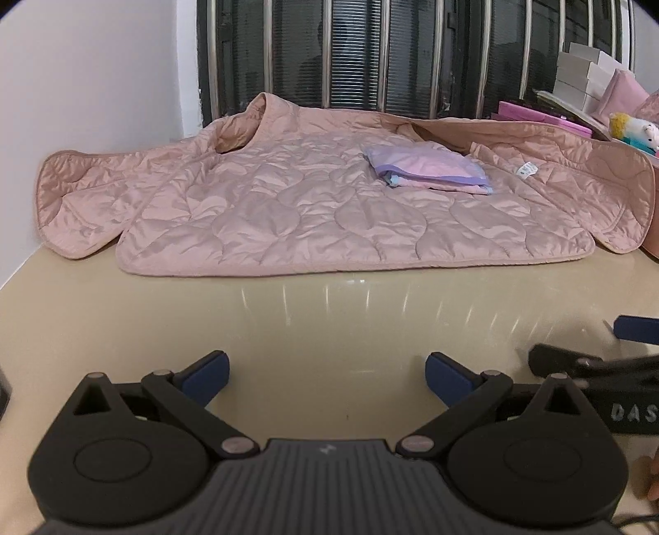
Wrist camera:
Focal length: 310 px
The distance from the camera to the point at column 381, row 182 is 36.6 cm.
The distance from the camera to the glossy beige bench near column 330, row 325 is 18.7 cm.
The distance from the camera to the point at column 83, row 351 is 15.9 cm.
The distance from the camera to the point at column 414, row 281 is 22.3 cm.
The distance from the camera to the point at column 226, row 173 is 38.7 cm.
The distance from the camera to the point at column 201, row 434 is 6.2 cm.
